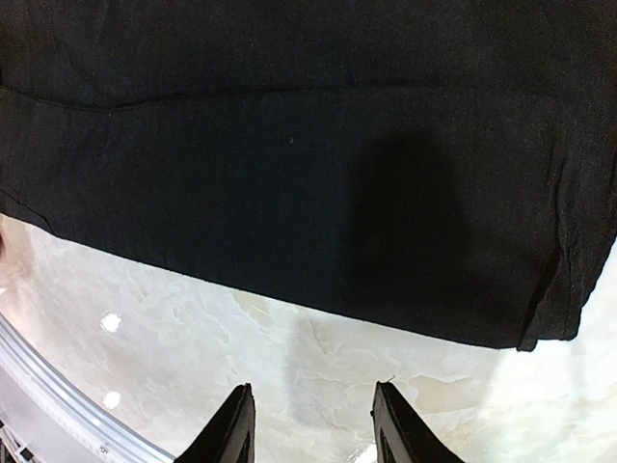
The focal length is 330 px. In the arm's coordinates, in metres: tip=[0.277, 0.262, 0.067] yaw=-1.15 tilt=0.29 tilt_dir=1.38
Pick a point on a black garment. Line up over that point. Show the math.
Black garment: pixel (395, 163)
Spot straight below the gripper: (339, 319)
Gap right in the picture ≈ 0.021 m
Gap up in the picture ≈ 0.068 m
Picture right, in the arm's axes = (cos(yaw), sin(yaw)) = (cos(-1.15), sin(-1.15)) = (0.408, -0.913)
Picture up, in the arm's axes = (-sin(yaw), cos(yaw)) = (0.913, 0.408)
Move = gap right × picture right + gap up × picture up = 0.021 × (0.408, -0.913) + 0.068 × (0.913, 0.408) = (0.071, 0.009) m
Goal = tip + move = (0.277, 0.262) + (0.071, 0.009) = (0.348, 0.271) m
Distance to move = √(0.071² + 0.009²) = 0.072 m
Lined up before the move (within 0.02 m)? 0.072 ≥ 0.02, so no
